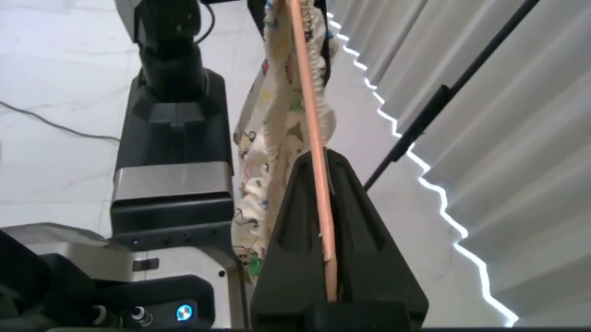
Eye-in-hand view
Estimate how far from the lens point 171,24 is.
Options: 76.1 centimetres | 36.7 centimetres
36.7 centimetres
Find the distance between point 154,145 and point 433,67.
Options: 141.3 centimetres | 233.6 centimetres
141.3 centimetres
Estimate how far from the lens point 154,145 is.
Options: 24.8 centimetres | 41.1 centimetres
41.1 centimetres
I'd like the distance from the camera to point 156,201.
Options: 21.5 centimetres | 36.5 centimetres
36.5 centimetres
